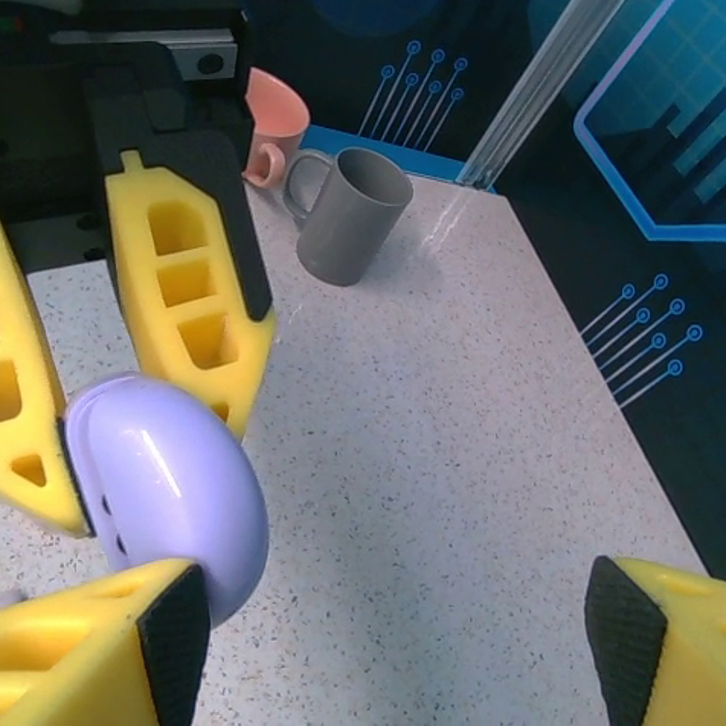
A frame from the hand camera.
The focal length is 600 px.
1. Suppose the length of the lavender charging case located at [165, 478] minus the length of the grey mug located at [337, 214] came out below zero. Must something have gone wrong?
No.
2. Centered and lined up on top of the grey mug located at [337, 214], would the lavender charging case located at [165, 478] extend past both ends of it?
No.
